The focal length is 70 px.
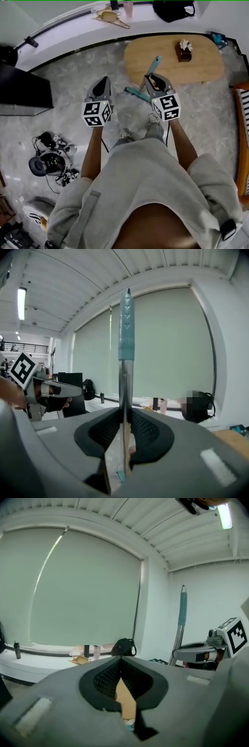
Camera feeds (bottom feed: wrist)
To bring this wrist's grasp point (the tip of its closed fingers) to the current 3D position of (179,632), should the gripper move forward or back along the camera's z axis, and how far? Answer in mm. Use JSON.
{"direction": "forward", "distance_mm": 58}

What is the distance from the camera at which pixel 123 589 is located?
4.108ft

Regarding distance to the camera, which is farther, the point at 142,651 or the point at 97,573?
the point at 142,651

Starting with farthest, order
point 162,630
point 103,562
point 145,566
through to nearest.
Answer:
1. point 162,630
2. point 145,566
3. point 103,562

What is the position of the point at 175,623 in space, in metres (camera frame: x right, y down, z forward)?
(1.351, 0.024, 1.765)

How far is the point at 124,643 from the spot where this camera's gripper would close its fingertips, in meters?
1.08

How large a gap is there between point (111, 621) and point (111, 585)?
605mm

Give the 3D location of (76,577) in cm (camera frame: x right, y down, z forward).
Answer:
(-65.2, -61.0, 78.8)

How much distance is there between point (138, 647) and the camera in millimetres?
1412

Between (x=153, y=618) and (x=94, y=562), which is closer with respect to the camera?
(x=94, y=562)

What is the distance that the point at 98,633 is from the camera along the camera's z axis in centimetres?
107.6

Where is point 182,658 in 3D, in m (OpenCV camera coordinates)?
(0.140, 0.086, 0.145)

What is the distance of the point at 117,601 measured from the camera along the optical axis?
1216 mm

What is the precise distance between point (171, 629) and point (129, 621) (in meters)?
1.27

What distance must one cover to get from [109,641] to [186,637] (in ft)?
5.93

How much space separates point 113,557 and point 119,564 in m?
0.17

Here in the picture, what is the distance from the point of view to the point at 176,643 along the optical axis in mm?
170

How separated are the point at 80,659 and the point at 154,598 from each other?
1688mm

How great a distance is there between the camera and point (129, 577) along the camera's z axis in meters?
1.31

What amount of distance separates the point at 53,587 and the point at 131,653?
4.883ft

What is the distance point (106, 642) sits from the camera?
117.6 centimetres

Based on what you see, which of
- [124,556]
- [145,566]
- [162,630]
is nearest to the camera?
[124,556]

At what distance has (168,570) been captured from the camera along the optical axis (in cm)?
176.6

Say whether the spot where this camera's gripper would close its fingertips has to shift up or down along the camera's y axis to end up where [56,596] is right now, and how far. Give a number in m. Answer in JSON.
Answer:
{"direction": "up", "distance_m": 0.378}

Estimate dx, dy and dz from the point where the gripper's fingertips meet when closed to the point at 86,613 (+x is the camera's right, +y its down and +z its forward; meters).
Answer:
(-0.523, -0.176, 0.832)

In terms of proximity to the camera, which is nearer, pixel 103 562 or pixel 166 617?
pixel 103 562

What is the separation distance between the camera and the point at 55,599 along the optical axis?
2.226ft
